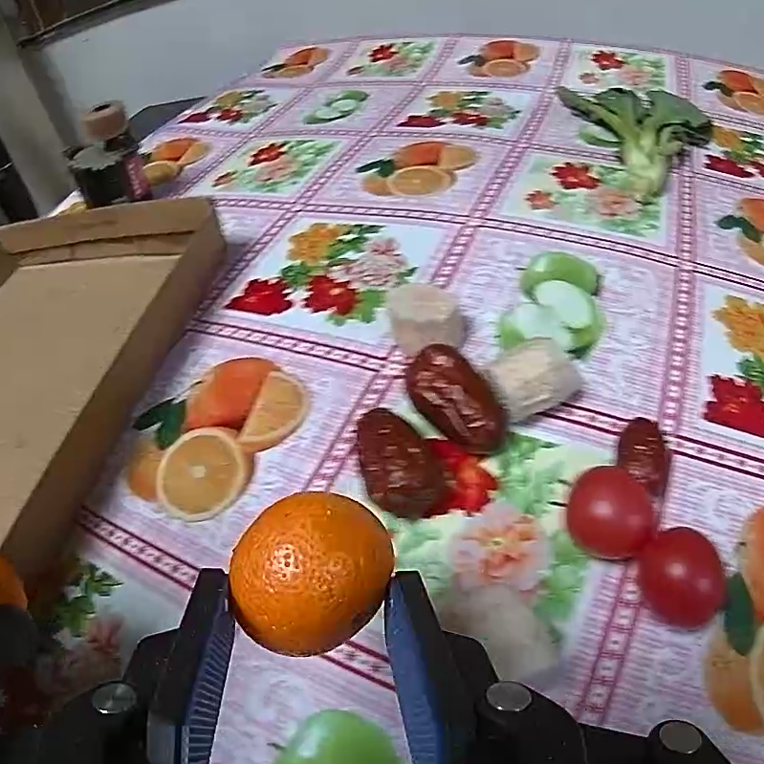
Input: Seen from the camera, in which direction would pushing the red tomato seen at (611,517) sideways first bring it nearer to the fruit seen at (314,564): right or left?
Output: left
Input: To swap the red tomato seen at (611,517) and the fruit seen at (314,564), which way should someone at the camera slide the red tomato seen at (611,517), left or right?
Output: left
